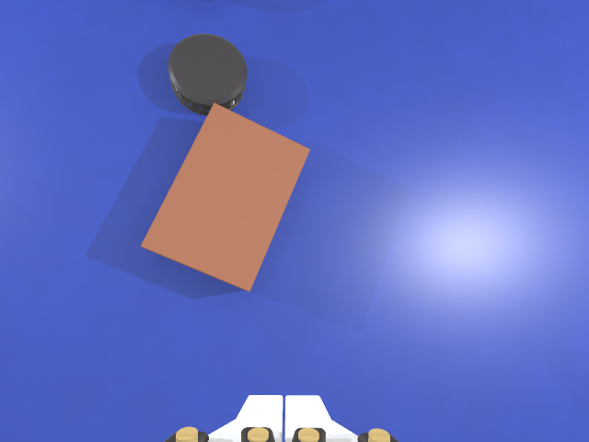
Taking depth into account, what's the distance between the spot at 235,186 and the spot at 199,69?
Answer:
140 mm
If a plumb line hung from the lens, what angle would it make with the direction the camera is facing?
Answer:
15 deg
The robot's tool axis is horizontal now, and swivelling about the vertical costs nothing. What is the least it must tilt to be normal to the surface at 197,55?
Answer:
90 deg
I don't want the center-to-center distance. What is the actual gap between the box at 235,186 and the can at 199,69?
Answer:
7 mm
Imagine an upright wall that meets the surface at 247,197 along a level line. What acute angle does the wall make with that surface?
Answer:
90 deg
